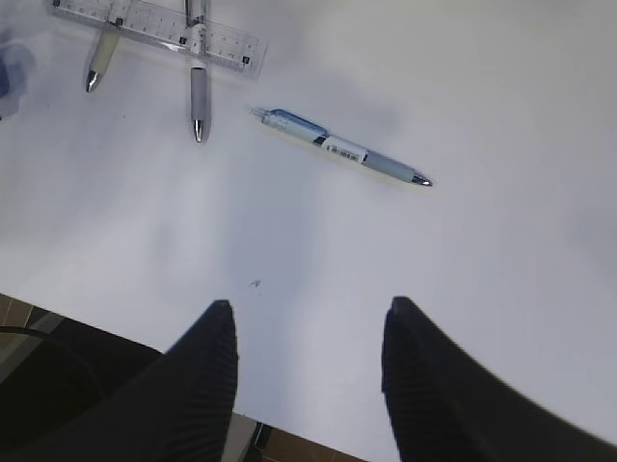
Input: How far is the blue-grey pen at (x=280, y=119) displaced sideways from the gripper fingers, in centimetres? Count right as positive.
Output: -1.5
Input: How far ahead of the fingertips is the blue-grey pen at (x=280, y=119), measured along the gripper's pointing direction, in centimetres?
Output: 25.6
